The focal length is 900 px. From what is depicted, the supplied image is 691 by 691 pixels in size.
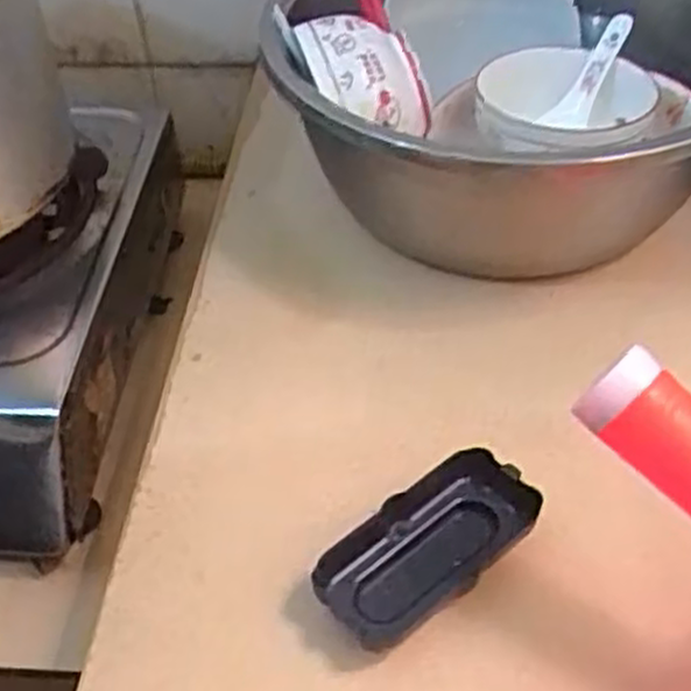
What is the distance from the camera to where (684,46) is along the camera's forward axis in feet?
1.99

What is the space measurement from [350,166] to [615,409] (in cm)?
24.3

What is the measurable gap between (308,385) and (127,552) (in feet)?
0.46

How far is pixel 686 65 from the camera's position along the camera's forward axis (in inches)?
24.30

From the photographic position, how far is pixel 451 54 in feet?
2.28

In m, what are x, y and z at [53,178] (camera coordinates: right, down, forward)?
(-0.184, -0.105, 0.568)

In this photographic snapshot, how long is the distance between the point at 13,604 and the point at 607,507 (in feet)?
1.17

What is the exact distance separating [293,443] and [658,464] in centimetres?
21.5

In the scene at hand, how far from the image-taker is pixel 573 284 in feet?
1.79

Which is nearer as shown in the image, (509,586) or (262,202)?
(509,586)

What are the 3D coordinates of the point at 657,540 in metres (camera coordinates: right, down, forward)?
(0.150, 0.093, 0.431)

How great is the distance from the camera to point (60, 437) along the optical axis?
51.4 centimetres

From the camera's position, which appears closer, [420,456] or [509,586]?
[509,586]

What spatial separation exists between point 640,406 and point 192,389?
0.27m

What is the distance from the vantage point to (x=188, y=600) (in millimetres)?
422

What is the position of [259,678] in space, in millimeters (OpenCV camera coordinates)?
(-38, 148, 396)

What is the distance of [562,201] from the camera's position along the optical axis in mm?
473

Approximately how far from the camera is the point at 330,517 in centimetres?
45.2

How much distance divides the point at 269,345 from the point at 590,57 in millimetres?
280

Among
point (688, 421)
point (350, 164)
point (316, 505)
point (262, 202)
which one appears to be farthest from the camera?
point (262, 202)

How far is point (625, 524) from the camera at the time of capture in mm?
437

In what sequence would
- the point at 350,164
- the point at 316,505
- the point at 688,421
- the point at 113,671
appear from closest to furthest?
the point at 688,421 < the point at 113,671 < the point at 316,505 < the point at 350,164

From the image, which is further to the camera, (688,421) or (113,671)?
(113,671)
